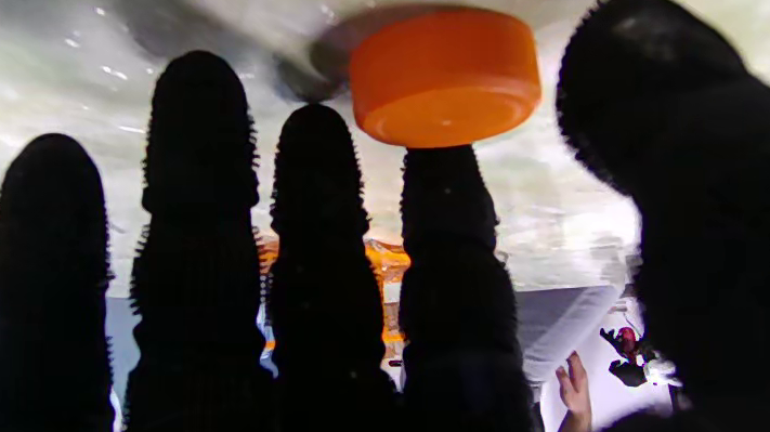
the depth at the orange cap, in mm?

Roughly 94 mm.

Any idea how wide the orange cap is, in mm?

Roughly 31 mm.

